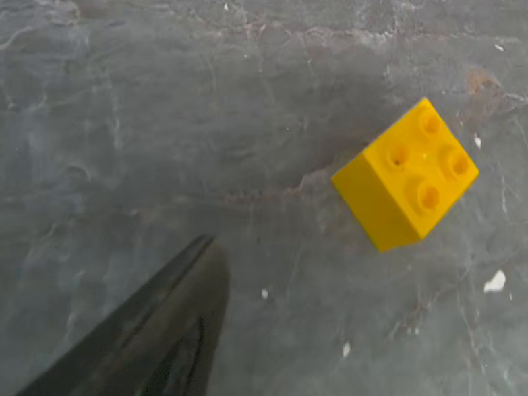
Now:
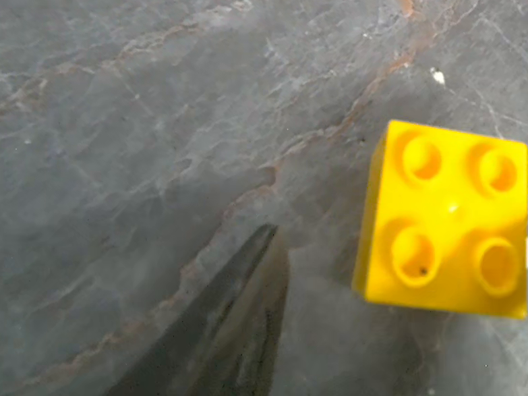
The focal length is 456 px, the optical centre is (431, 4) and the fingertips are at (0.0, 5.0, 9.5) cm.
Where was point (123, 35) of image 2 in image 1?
[311, 21]
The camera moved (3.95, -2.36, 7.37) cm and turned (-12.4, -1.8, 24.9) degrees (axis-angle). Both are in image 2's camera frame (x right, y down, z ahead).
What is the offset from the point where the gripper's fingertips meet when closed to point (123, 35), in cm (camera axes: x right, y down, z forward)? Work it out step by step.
In image 1: (311, 21)
Lens distortion: small
With the camera's turn undone = (311, 21) rotated by (12.4, 1.8, -24.9) degrees = (323, -29)
Shift in x = 323 - 123 = 200 px
Pixels from centre = 323 - 431 = -108 px
Depth = (focal length × move right - pixels from centre × move ahead) / shift = (456 × 3.95 - (-108) × 7.37) / 200 = (1801.2 - (-795.96)) / 200 = 2597.16 / 200 = 13.0 cm
Right of the camera = (x - centre x) × depth / focal length = (123 - 431) × 13.0 / 456 = -8.8 cm
Down from the camera = (y - centre y) × depth / focal length = (35 - 4) × 13.0 / 456 = 0.9 cm
From the fingertips = (right, down, depth) - fingertips = (-8.8, 0.9, 13.0) - (0.0, 5.0, 9.5) = (-8.8, -4.1, 3.5) cm
Would closing now pinch that exact spot? no
